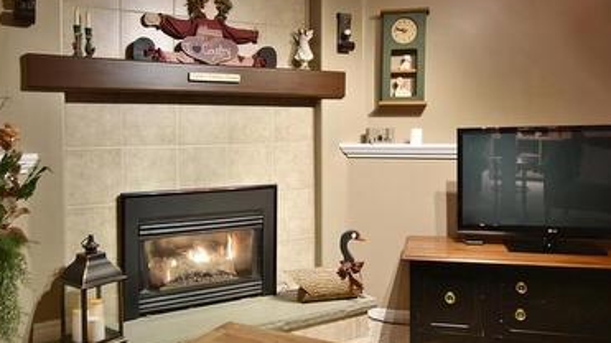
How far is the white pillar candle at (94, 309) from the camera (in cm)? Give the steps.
Endpoints: (96, 297), (96, 320)
Actual size ~ 10.2 cm
Apparent size = 320 - 297 = 23 px
Focal length ~ 550 px
Distance = focal length * actual size / apparent size = 550 * 10.2 / 23 = 243.9 cm
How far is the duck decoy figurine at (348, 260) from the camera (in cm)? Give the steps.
Endpoints: (354, 229), (353, 289)
Actual size ~ 33.6 cm
Apparent size = sqrt((354 - 353)**2 + (289 - 229)**2) = 60 px
Distance = focal length * actual size / apparent size = 550 * 33.6 / 60 = 308.0 cm
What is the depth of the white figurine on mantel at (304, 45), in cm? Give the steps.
Endpoints: (303, 27), (303, 69)
Actual size ~ 25.6 cm
Apparent size = 69 - 27 = 42 px
Distance = focal length * actual size / apparent size = 550 * 25.6 / 42 = 335.2 cm
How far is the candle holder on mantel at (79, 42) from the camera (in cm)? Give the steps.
Endpoints: (77, 24), (78, 56)
Actual size ~ 16.0 cm
Apparent size = sqrt((78 - 77)**2 + (56 - 24)**2) = 32 px
Distance = focal length * actual size / apparent size = 550 * 16.0 / 32 = 275.0 cm
